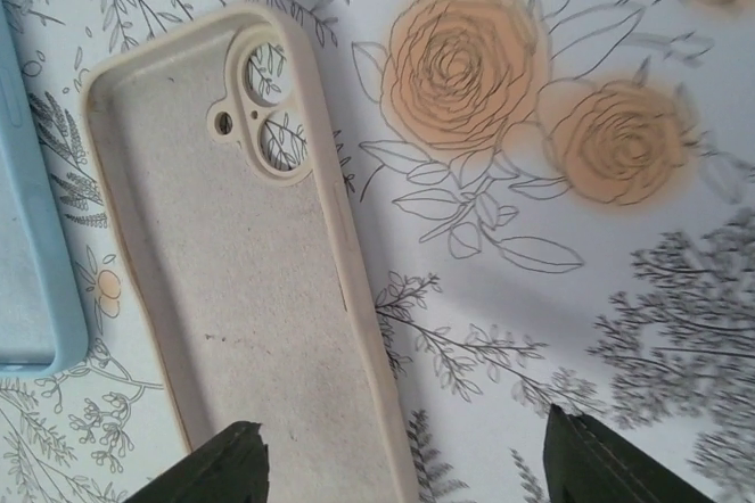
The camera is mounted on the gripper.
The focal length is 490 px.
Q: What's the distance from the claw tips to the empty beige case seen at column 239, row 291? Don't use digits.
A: Eight centimetres
